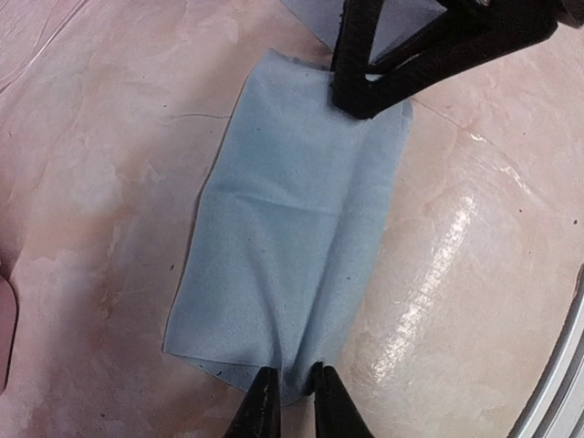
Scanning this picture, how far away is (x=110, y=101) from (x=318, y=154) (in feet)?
0.340

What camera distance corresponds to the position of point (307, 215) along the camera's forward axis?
0.116 meters

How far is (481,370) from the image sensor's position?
0.104 m

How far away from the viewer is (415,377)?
105 millimetres

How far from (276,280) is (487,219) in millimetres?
88

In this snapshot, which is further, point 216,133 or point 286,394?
point 216,133

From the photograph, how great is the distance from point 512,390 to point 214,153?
16.0 centimetres

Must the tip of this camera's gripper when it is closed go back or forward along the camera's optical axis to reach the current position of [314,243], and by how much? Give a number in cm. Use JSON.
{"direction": "forward", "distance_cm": 2.0}

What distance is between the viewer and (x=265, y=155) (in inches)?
4.75

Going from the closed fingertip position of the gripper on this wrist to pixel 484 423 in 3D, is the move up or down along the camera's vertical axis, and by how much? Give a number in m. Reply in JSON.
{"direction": "down", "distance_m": 0.034}

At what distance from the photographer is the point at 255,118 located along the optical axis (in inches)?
4.91

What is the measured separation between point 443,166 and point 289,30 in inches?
3.73

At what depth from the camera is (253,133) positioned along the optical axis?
0.405ft

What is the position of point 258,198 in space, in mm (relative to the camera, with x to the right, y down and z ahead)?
(-12, -8, 118)

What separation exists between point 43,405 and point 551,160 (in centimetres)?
27.4

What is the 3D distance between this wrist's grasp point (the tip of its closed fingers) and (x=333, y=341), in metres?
0.020

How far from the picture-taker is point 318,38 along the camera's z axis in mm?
135

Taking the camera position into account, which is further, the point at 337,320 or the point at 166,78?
the point at 166,78

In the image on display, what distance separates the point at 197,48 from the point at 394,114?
0.319ft

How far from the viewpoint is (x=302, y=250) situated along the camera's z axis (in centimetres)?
11.4

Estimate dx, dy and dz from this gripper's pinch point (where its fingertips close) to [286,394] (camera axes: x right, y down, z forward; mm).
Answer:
(-3, 12, 10)

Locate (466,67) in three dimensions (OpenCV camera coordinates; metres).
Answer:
(0.058, -0.051, 0.088)

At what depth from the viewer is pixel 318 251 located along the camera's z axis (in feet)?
0.373

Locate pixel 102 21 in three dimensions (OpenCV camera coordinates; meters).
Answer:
(-0.115, -0.120, 0.146)
